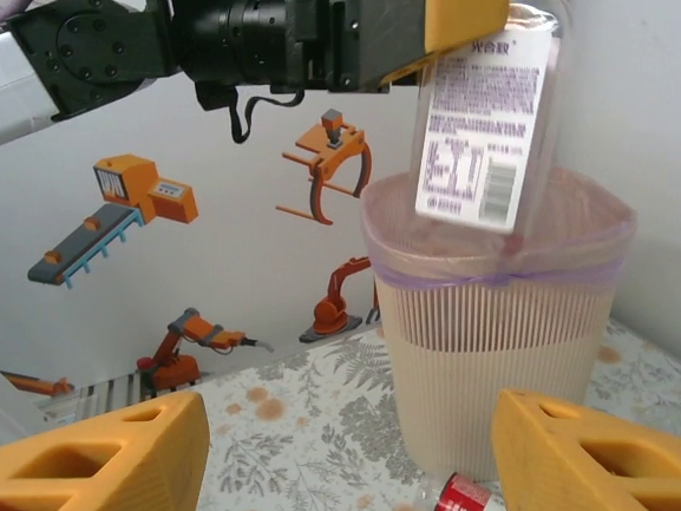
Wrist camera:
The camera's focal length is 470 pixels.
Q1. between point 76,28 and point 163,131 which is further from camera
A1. point 163,131

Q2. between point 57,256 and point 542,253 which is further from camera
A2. point 57,256

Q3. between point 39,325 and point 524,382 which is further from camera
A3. point 39,325

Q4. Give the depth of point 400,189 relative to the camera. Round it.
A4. 0.57 m

